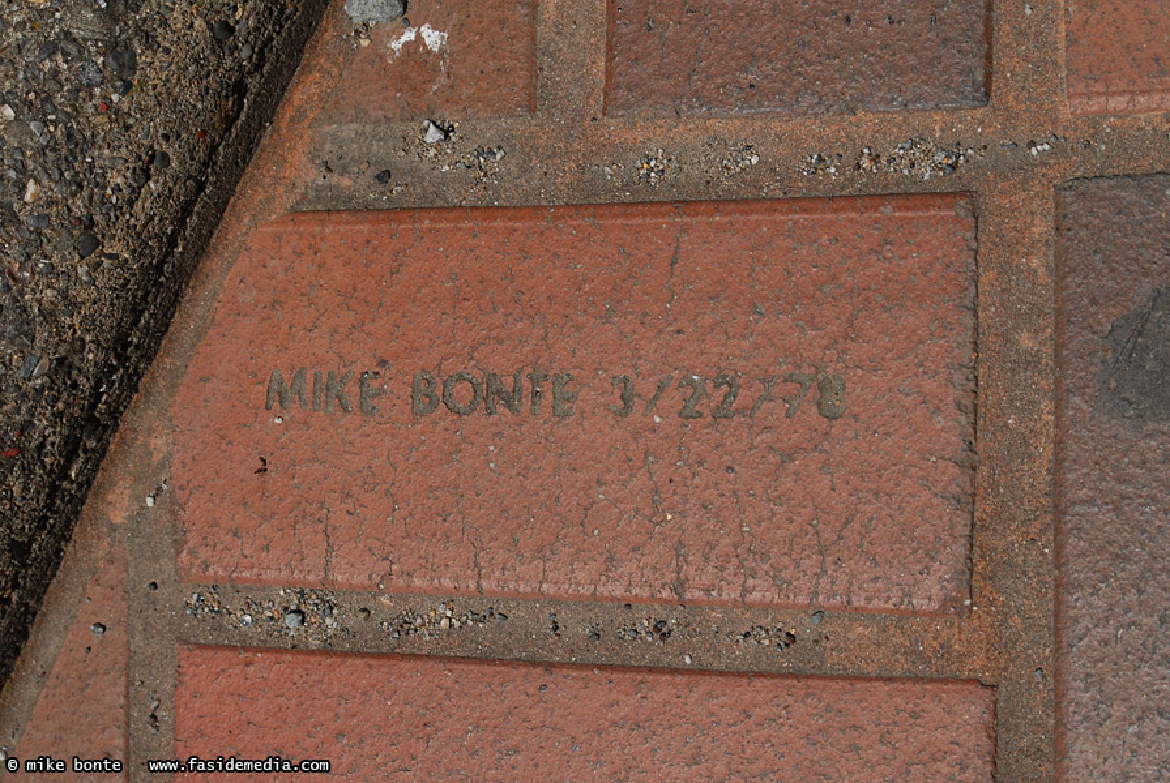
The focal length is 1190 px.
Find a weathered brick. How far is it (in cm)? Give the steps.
Location: (611, 457)
Opposite edges: (174, 418), (970, 392)
Apparent span = sqrt((970 - 174)^2 + (418 - 392)^2) = 796 px
Real span: about 19.3 cm
Depth = focal length * real span / apparent span = 1190 * 19.3 / 796 = 28.9 cm
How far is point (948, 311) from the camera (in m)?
0.281
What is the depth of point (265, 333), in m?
0.302
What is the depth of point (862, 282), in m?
0.283
